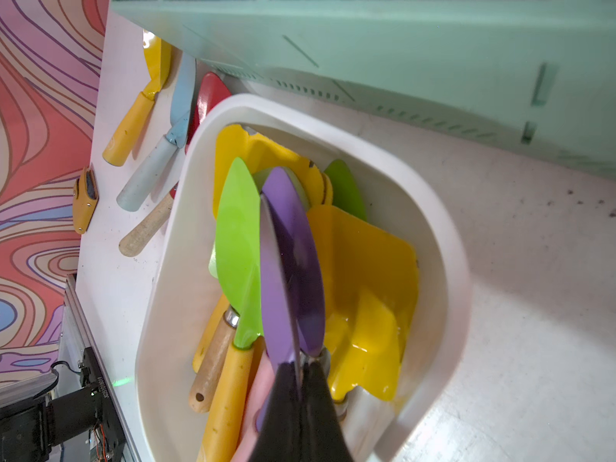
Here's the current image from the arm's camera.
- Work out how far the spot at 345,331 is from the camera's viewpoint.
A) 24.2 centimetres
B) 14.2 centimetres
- B
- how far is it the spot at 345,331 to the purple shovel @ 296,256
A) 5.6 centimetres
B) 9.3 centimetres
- A
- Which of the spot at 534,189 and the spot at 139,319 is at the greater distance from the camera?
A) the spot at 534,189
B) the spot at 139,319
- B
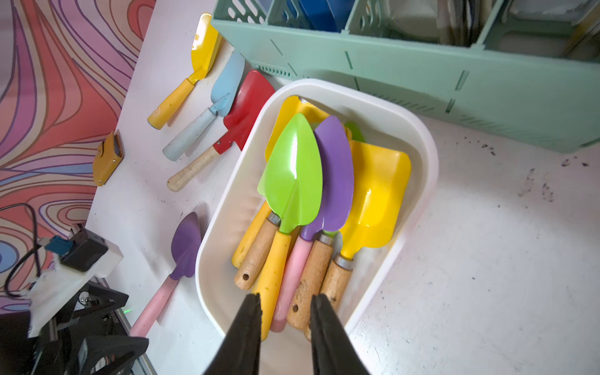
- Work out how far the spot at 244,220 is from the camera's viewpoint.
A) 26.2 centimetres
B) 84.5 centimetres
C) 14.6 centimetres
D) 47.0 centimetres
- A
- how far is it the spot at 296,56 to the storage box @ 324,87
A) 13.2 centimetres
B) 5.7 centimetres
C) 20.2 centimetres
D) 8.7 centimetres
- B
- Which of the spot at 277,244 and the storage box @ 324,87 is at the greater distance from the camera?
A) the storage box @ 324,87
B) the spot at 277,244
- B
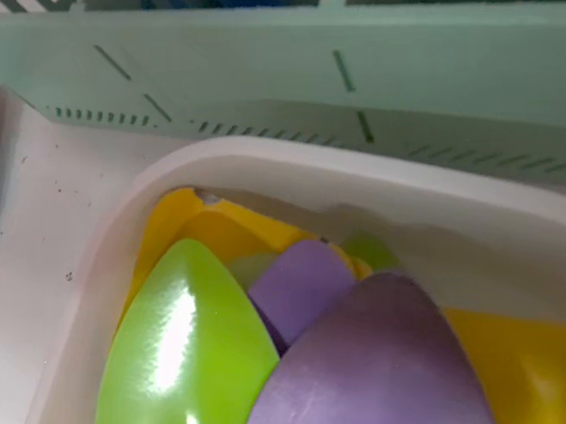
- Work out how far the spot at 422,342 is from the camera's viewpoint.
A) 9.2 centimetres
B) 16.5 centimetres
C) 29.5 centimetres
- B
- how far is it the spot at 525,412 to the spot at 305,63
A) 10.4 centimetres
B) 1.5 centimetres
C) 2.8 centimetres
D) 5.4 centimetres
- A
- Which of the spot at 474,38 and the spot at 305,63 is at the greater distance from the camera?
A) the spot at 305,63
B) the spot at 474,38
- A
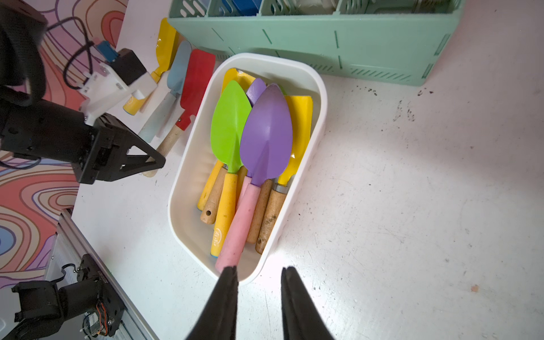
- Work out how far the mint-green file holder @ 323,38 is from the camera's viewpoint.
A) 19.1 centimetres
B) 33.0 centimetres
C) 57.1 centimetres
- A
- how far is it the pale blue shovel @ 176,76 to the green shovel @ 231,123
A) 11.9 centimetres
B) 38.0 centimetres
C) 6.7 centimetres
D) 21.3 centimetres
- D
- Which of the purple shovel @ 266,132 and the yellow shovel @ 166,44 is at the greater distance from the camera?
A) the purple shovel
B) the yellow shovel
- B
